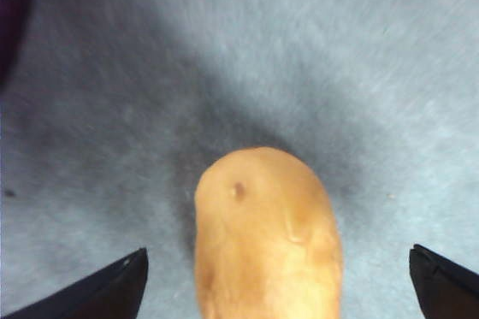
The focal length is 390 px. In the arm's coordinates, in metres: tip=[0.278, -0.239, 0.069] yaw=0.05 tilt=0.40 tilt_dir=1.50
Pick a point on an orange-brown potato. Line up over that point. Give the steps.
Orange-brown potato: at (267, 262)
Where the gripper would land: (279, 259)
Offset right in the picture ≈ -0.004 m
Offset up in the picture ≈ -0.001 m
Picture right, in the arm's axes = (cos(yaw), sin(yaw)) = (cos(0.05), sin(0.05)) = (0.999, 0.050)
Picture up, in the arm's axes = (-sin(yaw), cos(yaw)) = (-0.050, 0.999)
Move = offset right · picture right + offset up · picture up = -0.004 · (0.999, 0.050) + (-0.001) · (-0.050, 0.999) = (-0.004, -0.001) m
Target = tip + move = (0.278, -0.239) + (-0.004, -0.001) = (0.274, -0.240) m
Distance to move = √((-0.004)² + (-0.001)²) = 0.004 m
Lined up already (within 0.02 m)? 0.004 < 0.02, so yes
